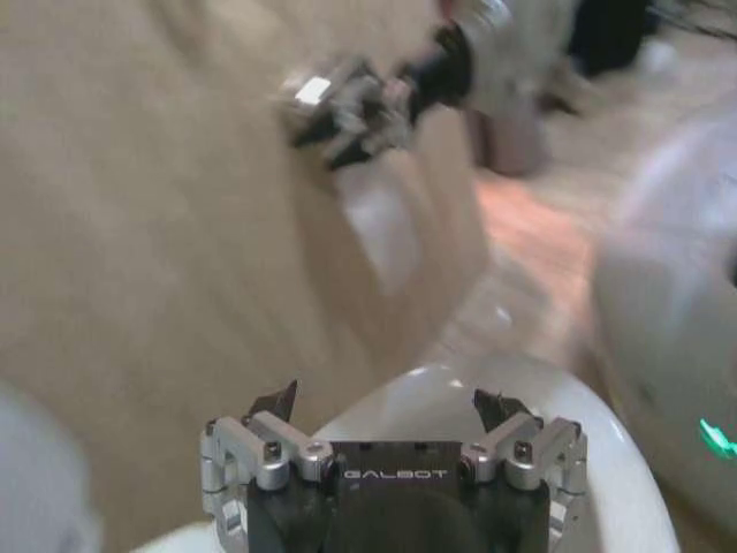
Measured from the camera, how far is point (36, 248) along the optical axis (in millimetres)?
479

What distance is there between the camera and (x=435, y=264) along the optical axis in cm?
89.0

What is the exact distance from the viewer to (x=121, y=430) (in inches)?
23.14

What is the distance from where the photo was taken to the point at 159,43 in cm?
49.6

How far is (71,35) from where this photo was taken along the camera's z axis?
450 millimetres

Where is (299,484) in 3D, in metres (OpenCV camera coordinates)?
(-0.025, 0.054, 0.132)

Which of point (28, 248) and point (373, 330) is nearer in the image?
point (28, 248)

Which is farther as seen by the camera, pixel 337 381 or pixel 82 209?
pixel 337 381

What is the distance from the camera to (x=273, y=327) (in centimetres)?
69.1

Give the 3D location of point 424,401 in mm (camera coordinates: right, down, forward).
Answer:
(67, 111, 461)

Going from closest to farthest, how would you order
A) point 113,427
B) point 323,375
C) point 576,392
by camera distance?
point 576,392, point 113,427, point 323,375

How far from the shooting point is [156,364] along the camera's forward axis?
0.59 metres

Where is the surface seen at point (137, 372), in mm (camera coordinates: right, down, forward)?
(-363, 107, 581)

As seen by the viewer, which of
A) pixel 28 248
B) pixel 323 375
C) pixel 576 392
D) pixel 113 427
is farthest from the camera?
pixel 323 375

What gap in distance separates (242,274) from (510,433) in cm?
56.4

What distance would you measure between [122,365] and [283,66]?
1.399 ft

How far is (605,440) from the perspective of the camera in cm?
33.7

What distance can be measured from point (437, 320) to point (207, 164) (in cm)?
59.1

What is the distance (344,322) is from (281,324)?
13.8 centimetres

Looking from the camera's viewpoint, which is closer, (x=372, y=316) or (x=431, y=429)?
(x=431, y=429)

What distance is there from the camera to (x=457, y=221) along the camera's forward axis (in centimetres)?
91.1

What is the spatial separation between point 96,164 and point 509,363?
55.8 cm

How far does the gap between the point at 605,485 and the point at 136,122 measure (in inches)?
24.55
